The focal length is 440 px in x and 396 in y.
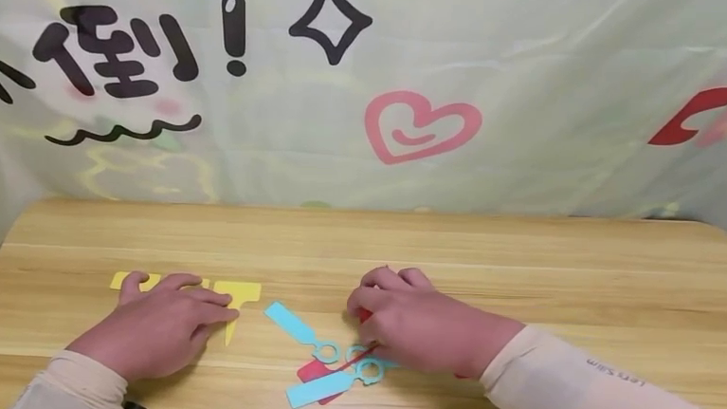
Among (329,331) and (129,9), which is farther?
(329,331)

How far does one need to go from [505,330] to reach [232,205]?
415mm

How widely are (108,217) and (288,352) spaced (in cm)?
33.7

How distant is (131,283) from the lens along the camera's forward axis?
435mm

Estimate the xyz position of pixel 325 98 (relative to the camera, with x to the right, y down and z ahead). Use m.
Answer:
(-0.042, -0.121, 0.483)

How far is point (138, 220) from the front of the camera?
586mm

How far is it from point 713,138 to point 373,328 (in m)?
0.455

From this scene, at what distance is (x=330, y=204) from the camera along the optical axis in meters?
0.649

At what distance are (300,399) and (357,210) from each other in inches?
12.34

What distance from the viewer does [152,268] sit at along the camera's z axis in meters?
0.526

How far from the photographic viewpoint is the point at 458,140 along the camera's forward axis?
533mm

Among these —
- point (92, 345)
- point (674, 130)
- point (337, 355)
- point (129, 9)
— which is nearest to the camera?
point (92, 345)

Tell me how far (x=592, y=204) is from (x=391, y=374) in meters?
0.402

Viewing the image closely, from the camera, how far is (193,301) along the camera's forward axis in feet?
1.381

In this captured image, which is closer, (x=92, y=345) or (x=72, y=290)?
(x=92, y=345)

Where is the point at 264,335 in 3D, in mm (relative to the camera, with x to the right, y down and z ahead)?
(-112, 166, 486)

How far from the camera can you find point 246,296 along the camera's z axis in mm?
519

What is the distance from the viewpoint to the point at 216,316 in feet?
1.459

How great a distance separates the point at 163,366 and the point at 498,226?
0.485m

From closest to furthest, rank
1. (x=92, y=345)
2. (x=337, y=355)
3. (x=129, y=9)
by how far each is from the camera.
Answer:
(x=92, y=345) → (x=129, y=9) → (x=337, y=355)

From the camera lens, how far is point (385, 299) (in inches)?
17.10

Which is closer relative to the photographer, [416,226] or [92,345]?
[92,345]

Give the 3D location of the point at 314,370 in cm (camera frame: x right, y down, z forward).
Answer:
(-5.2, 19.9, 46.2)
